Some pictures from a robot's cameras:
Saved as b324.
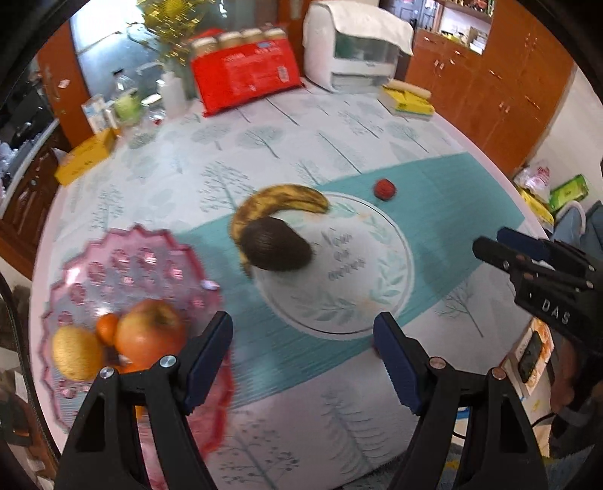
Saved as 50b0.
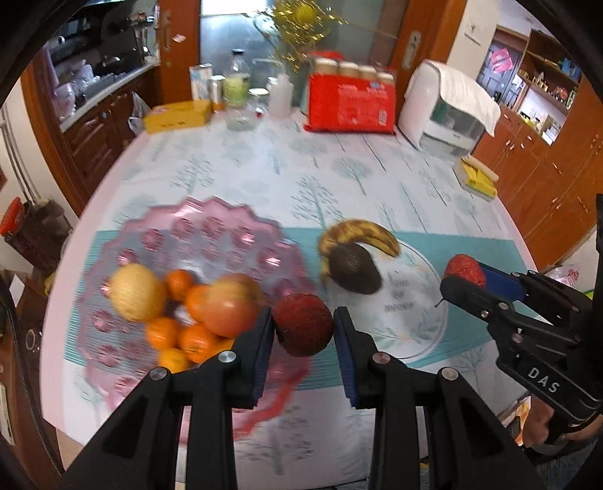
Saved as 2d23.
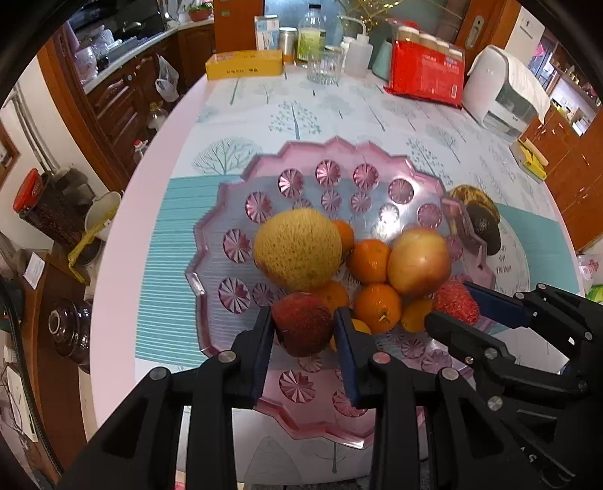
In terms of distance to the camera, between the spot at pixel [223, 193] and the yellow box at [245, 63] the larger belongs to the yellow box at [245, 63].
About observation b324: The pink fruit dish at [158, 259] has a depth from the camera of 213 millimetres.
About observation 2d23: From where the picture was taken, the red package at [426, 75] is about 387 millimetres away.
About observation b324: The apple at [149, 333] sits 152 millimetres from the camera.
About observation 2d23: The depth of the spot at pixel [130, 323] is 191 millimetres.
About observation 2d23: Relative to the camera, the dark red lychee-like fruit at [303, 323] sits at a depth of 103 millimetres.
